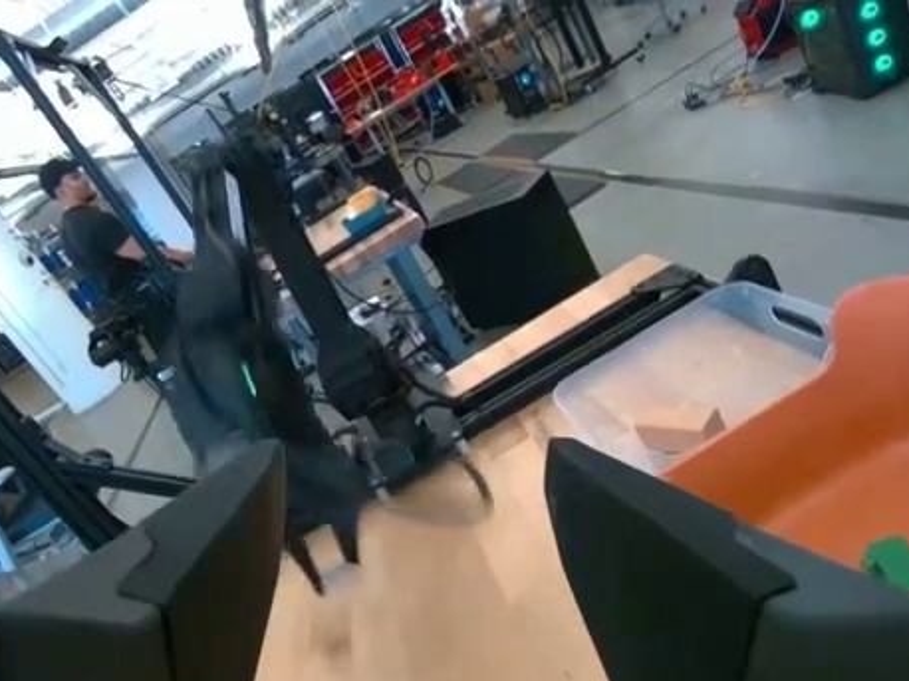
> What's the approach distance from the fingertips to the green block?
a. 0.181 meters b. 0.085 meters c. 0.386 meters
a. 0.181 meters
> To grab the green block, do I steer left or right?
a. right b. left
a. right
